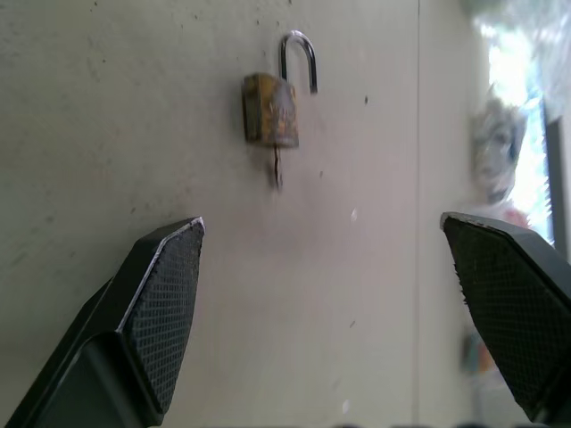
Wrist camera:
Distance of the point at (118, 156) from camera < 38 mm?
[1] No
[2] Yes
[1] No
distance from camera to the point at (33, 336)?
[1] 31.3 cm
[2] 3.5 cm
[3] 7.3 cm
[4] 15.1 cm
[3] 7.3 cm
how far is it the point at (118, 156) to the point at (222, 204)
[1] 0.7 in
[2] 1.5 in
[2] 1.5 in
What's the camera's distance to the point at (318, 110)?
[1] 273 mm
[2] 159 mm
[2] 159 mm
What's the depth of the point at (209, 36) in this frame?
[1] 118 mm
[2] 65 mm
[1] 118 mm
